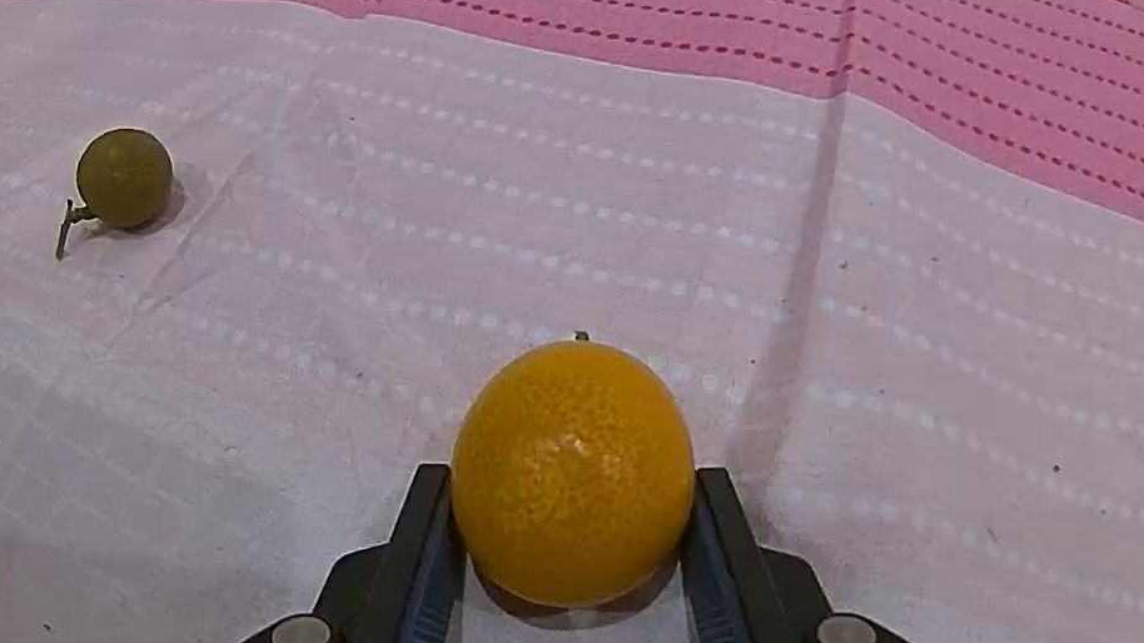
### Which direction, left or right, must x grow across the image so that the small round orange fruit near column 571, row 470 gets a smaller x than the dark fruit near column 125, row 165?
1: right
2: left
2: left

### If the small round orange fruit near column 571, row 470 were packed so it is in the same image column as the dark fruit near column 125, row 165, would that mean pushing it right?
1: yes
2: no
2: no

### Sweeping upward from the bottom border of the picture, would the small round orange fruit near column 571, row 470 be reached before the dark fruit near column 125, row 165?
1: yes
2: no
1: yes

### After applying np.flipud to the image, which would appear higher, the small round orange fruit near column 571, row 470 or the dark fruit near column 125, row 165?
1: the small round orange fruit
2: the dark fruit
1: the small round orange fruit

